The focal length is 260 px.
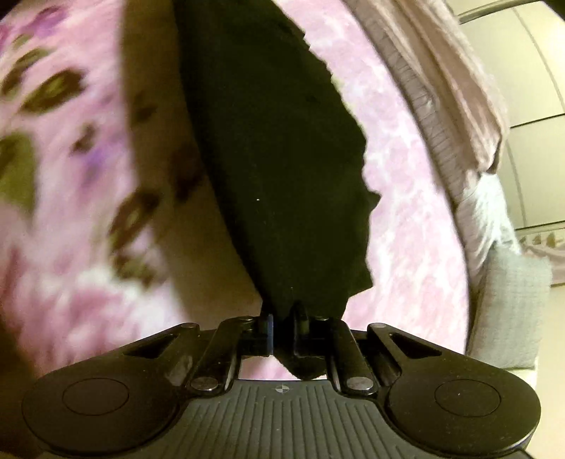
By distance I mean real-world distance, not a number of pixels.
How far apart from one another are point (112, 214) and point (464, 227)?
0.763 metres

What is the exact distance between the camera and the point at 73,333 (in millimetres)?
136

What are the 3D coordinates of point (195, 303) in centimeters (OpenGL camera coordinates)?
(-7.2, -4.7, -19.8)

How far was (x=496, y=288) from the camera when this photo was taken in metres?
0.557

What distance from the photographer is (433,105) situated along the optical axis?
47.0cm

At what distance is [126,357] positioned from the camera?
0.061m

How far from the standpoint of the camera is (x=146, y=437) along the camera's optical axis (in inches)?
1.45

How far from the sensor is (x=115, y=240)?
0.543ft

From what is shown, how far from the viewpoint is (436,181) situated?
1.834 ft

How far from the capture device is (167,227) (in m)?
0.191

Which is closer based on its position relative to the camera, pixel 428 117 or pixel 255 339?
pixel 255 339

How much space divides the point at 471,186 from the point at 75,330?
0.750 metres

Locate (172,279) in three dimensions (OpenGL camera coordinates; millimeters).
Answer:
(-87, -27, -190)

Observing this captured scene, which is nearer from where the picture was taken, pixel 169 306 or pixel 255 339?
pixel 255 339

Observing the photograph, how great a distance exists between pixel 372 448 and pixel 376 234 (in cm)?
35.6

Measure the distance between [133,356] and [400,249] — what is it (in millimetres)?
418

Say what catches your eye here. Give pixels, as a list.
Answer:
- black garment (282, 159)

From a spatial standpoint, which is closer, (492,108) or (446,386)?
(446,386)
